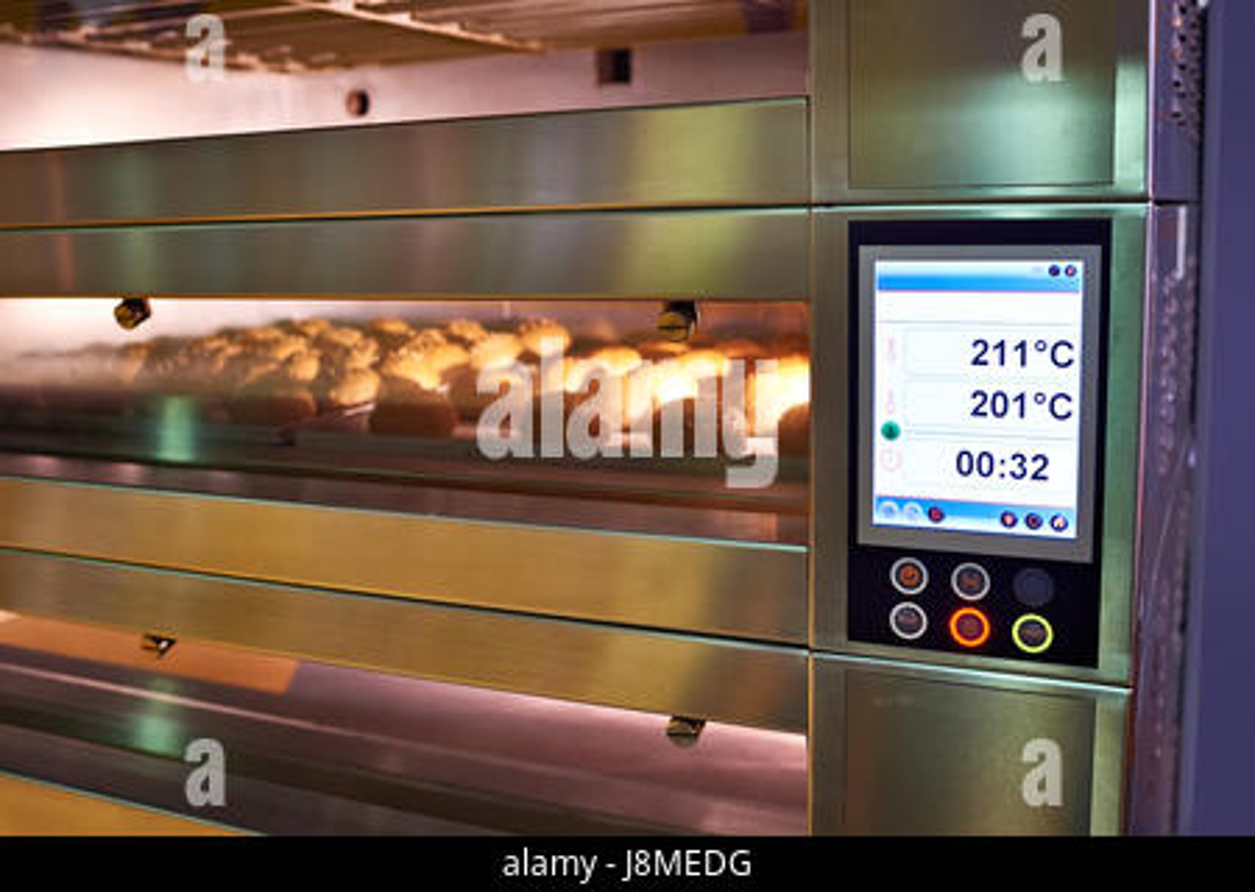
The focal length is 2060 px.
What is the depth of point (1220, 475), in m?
1.659
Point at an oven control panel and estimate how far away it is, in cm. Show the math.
Location: (977, 439)
Endpoints: (971, 232), (977, 650)
Size in pixels = √((977 − 971)² + (650 − 232)²) = 418 px
True size ≈ 27.0 cm
Depth = focal length × true size ÷ size in pixels = 2060 × 27.0 ÷ 418 = 133.1 cm
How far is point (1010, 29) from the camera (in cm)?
129.2
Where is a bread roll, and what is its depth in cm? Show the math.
Location: (271, 402)
Endpoints: (227, 405), (316, 402)
Size in pixels = √((316 − 227)² + (405 − 402)²) = 89 px
True size ≈ 7.7 cm
Depth = focal length × true size ÷ size in pixels = 2060 × 7.7 ÷ 89 = 178.2 cm
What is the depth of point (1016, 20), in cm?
129.0
